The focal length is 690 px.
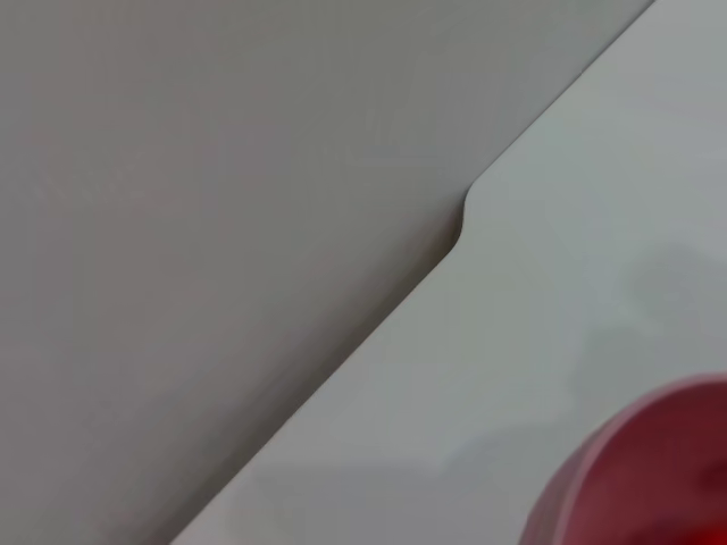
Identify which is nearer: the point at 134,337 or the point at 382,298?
the point at 134,337

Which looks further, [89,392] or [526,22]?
[526,22]

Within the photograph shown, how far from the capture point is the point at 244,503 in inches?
14.36

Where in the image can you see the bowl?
[653, 476]

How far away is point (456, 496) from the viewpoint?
1.138ft

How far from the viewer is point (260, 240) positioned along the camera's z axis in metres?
0.333

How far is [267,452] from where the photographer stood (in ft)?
1.248

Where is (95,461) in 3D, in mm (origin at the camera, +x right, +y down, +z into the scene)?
(-121, 87, 326)

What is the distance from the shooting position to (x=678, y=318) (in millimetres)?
387

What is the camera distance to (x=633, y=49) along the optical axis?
1.748ft

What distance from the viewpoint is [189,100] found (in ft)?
0.851

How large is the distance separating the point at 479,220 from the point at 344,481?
19.2cm

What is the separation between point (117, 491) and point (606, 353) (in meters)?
0.266

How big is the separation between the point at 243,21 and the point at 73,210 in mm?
93

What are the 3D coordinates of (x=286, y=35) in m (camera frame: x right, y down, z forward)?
(-0.028, -0.096, 0.280)

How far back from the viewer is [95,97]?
231mm

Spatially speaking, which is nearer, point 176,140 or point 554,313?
point 176,140

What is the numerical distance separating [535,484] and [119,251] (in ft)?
0.738
